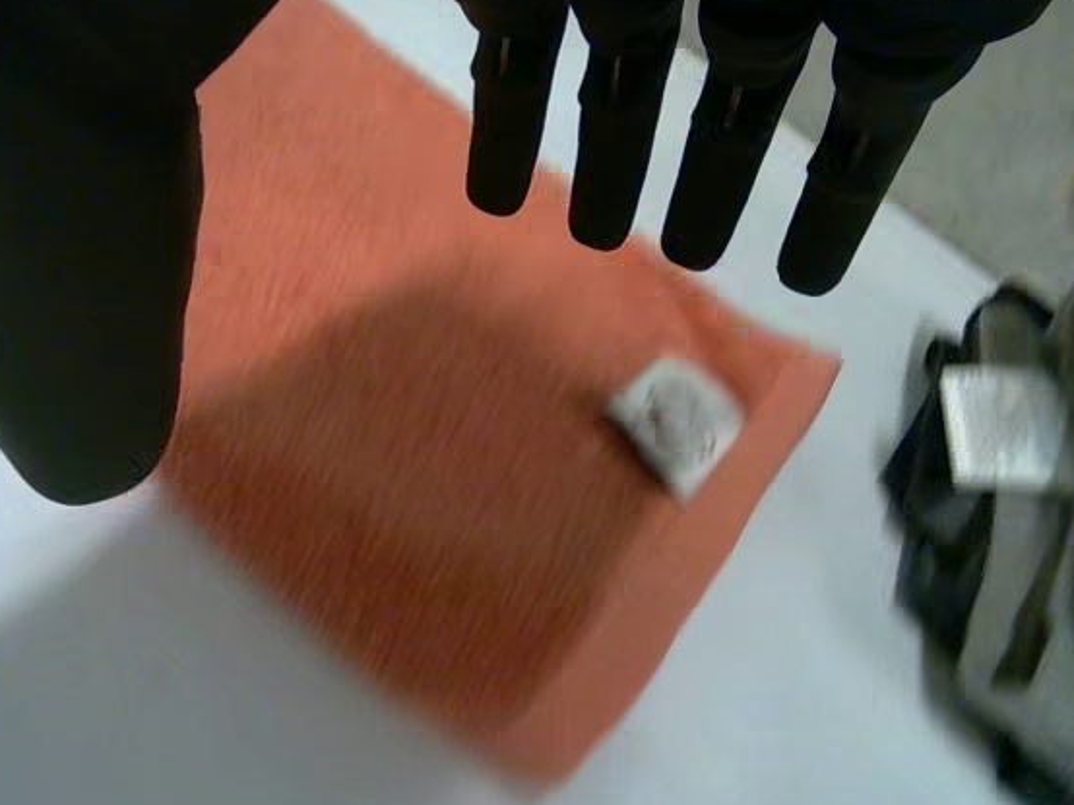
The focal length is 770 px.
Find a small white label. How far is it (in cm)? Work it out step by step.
Pixel: (675, 419)
Edge pixels: (642, 372), (716, 462)
Span in the image = sqrt((716 - 642)^2 + (462 - 372)^2) = 117 px
Actual span: about 3.8 cm
Depth = focal length * actual span / span in the image = 770 * 3.8 / 117 = 25.0 cm
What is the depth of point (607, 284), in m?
0.281
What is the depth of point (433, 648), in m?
0.161
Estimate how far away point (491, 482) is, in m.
0.197
